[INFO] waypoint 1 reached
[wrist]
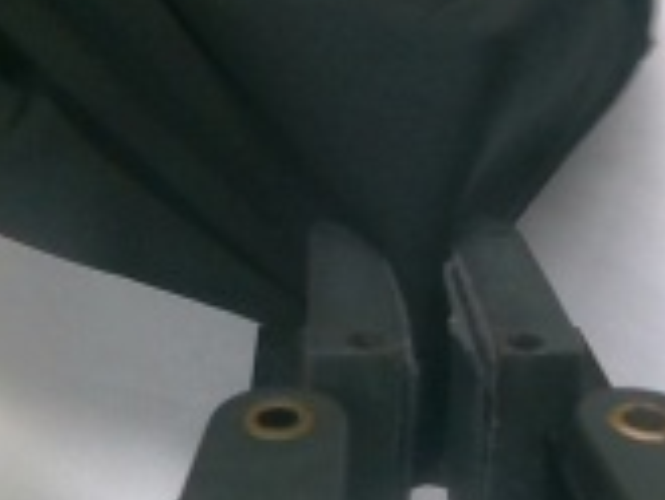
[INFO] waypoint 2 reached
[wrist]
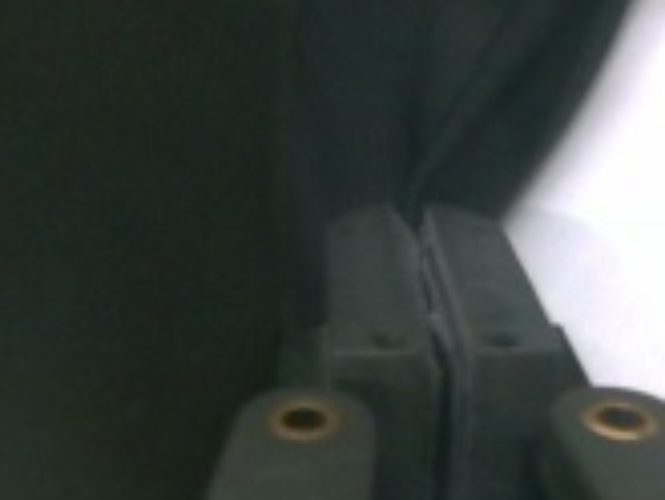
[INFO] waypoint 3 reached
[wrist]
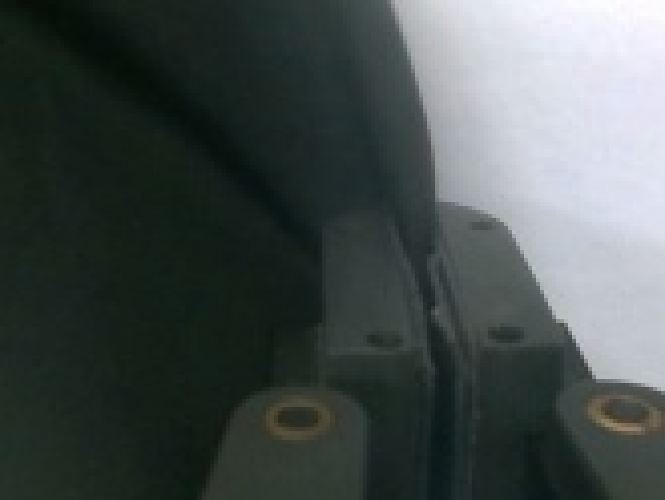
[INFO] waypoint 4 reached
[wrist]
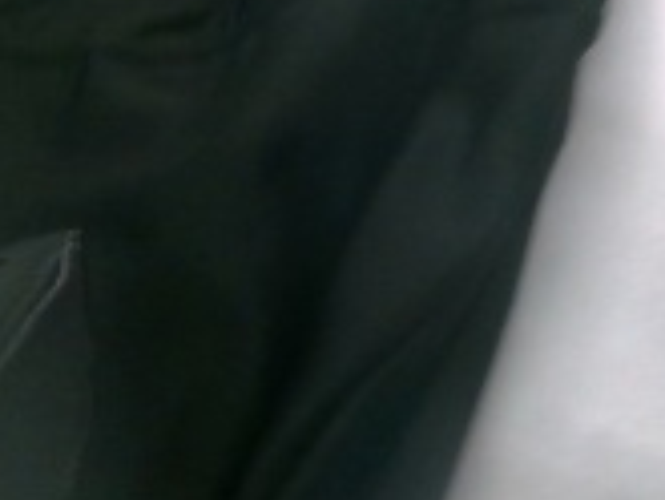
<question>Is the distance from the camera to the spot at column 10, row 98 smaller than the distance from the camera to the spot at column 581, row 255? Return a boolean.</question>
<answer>False</answer>
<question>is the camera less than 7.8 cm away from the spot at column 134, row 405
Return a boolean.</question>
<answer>False</answer>
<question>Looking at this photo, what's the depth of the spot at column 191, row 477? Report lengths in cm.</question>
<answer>12.9 cm.</answer>
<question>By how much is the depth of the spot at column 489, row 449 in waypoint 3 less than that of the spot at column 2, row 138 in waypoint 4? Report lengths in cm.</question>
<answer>9.9 cm.</answer>
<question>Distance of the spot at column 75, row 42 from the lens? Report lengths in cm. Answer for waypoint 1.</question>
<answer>15.2 cm.</answer>
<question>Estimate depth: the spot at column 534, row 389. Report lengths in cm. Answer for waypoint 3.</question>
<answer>7.7 cm.</answer>
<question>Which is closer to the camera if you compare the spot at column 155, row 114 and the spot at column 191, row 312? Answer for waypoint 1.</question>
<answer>The spot at column 155, row 114.</answer>
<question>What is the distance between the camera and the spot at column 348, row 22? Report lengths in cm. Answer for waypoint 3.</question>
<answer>12.9 cm.</answer>
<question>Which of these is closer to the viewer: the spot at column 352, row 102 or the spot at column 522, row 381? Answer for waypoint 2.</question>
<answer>The spot at column 522, row 381.</answer>
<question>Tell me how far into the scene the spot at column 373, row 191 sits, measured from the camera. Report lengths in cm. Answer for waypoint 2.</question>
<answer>14.1 cm.</answer>
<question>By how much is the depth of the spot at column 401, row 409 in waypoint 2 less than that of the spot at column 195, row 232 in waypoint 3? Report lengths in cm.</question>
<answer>5.7 cm.</answer>
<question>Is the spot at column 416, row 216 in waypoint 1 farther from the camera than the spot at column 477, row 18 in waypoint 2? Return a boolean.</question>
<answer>False</answer>
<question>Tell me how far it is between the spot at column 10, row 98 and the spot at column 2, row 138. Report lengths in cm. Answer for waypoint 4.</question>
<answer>1.1 cm.</answer>
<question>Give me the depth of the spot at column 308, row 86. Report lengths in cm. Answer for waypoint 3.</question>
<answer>13.1 cm.</answer>
